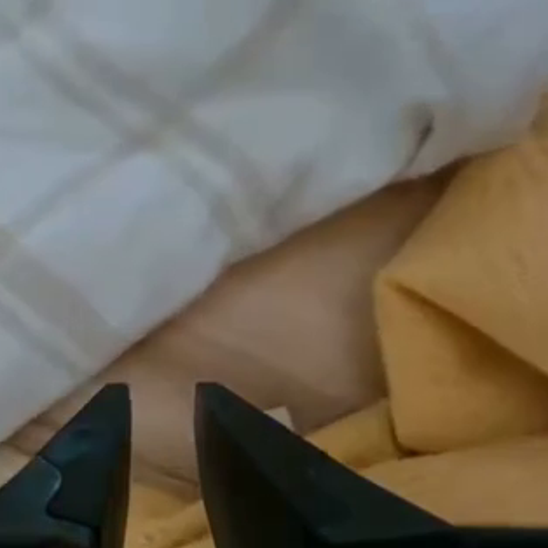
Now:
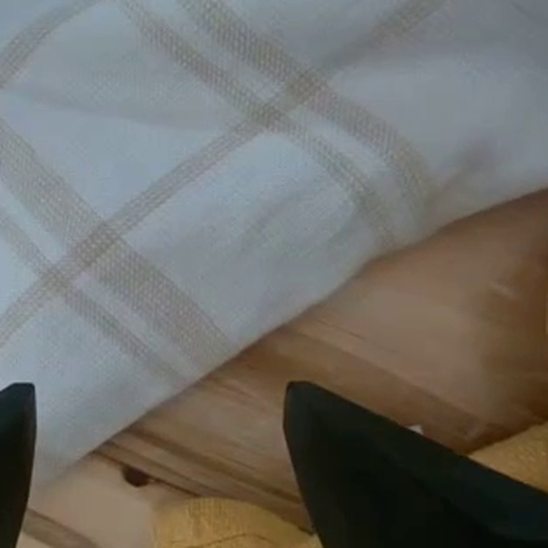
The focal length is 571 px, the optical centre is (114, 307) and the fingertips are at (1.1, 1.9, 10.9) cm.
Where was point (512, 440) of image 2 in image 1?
[355, 415]
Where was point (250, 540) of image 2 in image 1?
[140, 513]
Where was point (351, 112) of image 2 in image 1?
[207, 135]
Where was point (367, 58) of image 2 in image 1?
[215, 92]
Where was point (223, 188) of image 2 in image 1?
[104, 199]
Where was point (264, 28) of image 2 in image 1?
[132, 69]
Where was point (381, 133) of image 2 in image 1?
[230, 153]
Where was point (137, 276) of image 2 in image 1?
[33, 275]
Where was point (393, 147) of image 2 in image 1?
[239, 164]
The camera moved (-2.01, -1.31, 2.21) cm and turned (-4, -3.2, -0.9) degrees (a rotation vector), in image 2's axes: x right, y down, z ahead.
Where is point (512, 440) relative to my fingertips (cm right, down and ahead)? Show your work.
Same point in image 1: (355, 415)
Lens distortion: small
With the camera's turn undone = (355, 415) rotated by (4, 3.2, 0.9) degrees = (389, 380)
Parallax in x = 389 - 512 = -123 px
Pixels from centre = 389 - 114 = 275 px
Depth = (focal length × move right - pixels from centre × move ahead) / parallax = (571 × (-2.01) - 275 × 2.21) / (-123) = (-1147.71 - 607.75) / (-123) = -1755.46 / (-123) = 14.3 cm
Right of the camera = (x - centre x) × depth / focal length = (512 - 114) × 14.3 / 571 = 10.0 cm
Down from the camera = (y - centre y) × depth / focal length = (440 - 307) × 14.3 / 571 = 3.3 cm
Offset = (right, down, depth) - fingertips = (10.0, 3.3, 14.3) - (1.1, 1.9, 10.9) = (8.9, 1.4, 3.4) cm
Is that point where the fingertips would close? no
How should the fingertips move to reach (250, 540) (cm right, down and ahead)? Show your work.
Same point in image 1: (140, 513)
Lens distortion: small
With the camera's turn undone = (140, 513) rotated by (4, 3.2, 0.9) degrees = (168, 470)
Parallax in x = 168 - 250 = -82 px
Pixels from centre = 168 - 114 = 54 px
Depth = (focal length × move right - pixels from centre × move ahead) / parallax = (571 × (-2.01) - 54 × 2.21) / (-82) = (-1147.71 - 119.34) / (-82) = -1267.05 / (-82) = 15.5 cm
Right of the camera = (x - centre x) × depth / focal length = (250 - 114) × 15.5 / 571 = 3.7 cm
Down from the camera = (y - centre y) × depth / focal length = (540 - 307) × 15.5 / 571 = 6.3 cm
Offset = (right, down, depth) - fingertips = (3.7, 6.3, 15.5) - (1.1, 1.9, 10.9) = (2.6, 4.4, 4.6) cm
Is that point where the fingertips would close? no
